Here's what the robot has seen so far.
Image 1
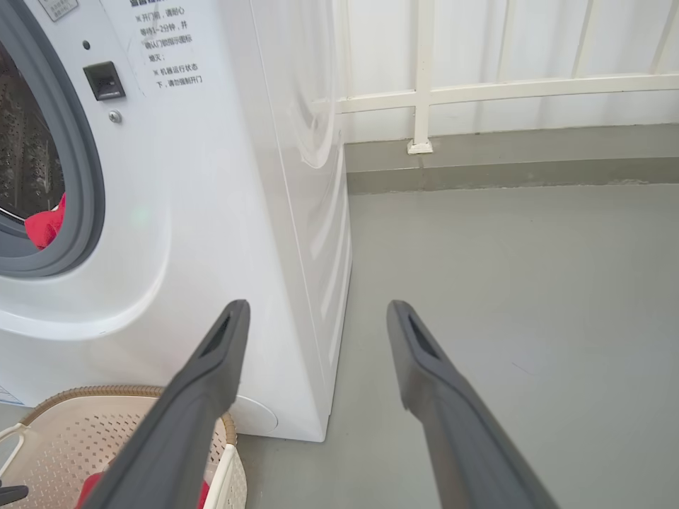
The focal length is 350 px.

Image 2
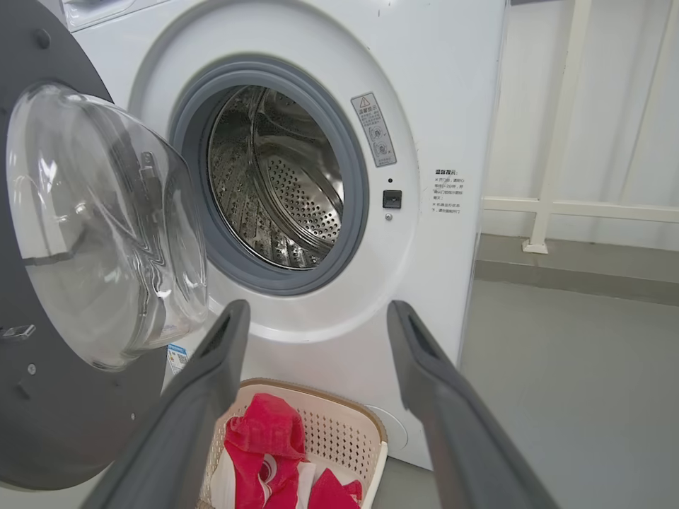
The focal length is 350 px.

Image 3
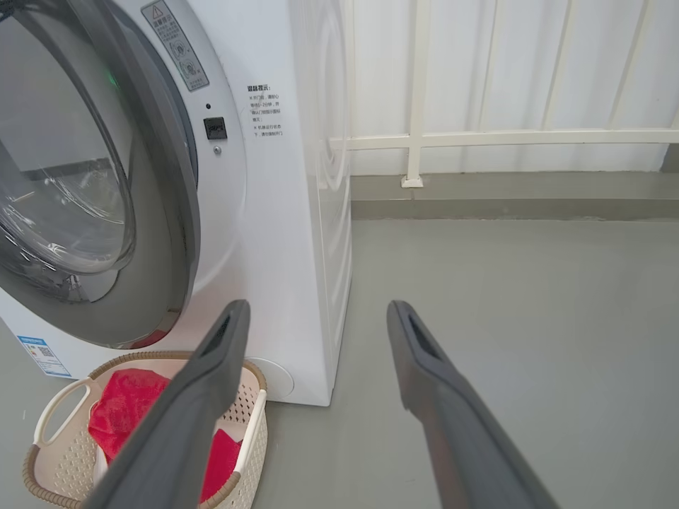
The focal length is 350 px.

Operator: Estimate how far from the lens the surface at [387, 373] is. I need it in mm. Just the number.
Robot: 665
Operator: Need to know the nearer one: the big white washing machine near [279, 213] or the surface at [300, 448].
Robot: big white washing machine near [279, 213]
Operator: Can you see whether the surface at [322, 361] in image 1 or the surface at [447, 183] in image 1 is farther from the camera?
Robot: surface at [447, 183] in image 1
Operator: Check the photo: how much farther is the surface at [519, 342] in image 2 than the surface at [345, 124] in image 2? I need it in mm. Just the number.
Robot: 492
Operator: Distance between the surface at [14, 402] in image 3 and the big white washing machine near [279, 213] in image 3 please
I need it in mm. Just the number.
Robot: 726
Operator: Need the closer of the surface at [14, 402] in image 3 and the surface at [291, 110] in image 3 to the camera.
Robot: surface at [291, 110] in image 3
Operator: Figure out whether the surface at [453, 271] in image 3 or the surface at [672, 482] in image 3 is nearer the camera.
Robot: surface at [672, 482] in image 3
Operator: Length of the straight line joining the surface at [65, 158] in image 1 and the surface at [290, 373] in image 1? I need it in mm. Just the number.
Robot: 280
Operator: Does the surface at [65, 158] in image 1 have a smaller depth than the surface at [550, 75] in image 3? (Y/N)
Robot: Y
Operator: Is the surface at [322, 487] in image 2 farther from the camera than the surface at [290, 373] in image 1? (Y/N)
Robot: Y
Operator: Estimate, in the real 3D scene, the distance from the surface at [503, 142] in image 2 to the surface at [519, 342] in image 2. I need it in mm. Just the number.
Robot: 681
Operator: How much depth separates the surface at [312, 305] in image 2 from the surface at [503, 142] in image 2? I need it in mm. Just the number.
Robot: 689
